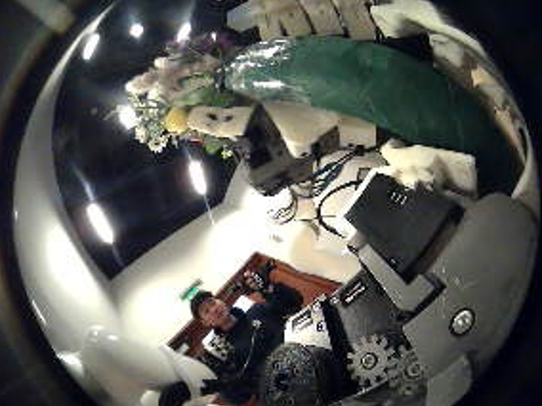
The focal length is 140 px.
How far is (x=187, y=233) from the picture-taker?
270.7 cm

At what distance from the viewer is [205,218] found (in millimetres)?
3074

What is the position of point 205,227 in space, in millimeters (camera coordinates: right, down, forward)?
(-1358, 503, 2831)

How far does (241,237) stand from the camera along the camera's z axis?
8.346ft

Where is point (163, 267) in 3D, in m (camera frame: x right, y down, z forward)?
(-1.862, 1.094, 2.005)

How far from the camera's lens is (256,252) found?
2243 millimetres

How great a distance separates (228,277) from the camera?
1.94 m

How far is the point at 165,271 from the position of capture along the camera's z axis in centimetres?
194.4

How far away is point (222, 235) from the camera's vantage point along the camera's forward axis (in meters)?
2.63

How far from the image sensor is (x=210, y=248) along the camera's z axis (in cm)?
237.5

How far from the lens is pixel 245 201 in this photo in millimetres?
3202

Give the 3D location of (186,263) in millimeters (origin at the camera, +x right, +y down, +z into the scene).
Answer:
(-1422, 1004, 2103)
